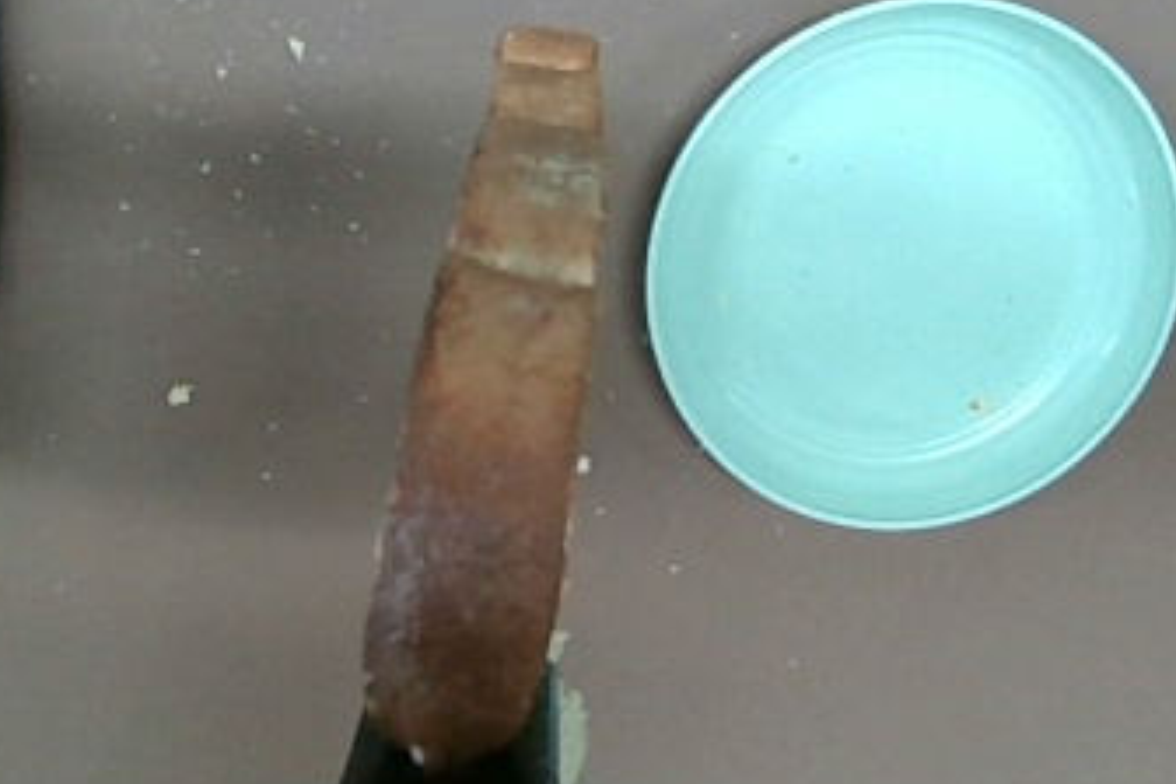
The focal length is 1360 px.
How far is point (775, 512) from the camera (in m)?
0.527
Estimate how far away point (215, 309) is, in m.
0.489
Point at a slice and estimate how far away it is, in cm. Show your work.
Pixel: (484, 425)
Edge pixels: (410, 387), (582, 415)
Apparent span = √((582 - 410)² + (415 - 387)²) = 174 px
Physical span ≈ 1.8 cm
Depth = focal length · physical span / apparent span = 1360 · 1.8 / 174 = 14.1 cm
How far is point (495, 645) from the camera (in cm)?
13.6
